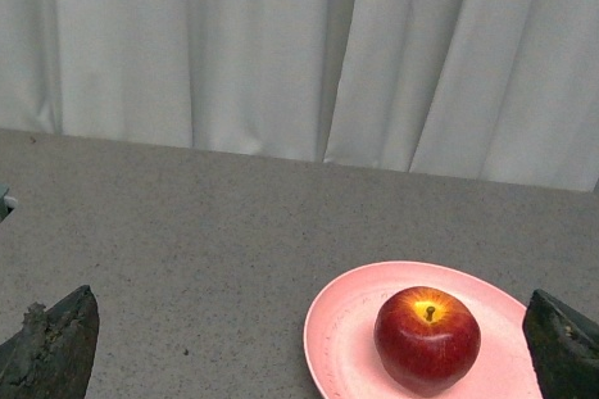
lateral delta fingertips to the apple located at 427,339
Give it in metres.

0.117 m right.

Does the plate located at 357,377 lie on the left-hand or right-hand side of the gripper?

Right.

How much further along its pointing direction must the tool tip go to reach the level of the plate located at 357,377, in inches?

Approx. 8.8 in.

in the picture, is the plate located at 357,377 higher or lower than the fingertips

Lower.

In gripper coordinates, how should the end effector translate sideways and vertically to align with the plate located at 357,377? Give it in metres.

0.072 m right, then 0.270 m down.

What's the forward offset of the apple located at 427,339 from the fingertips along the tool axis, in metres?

Approx. 0.206 m.

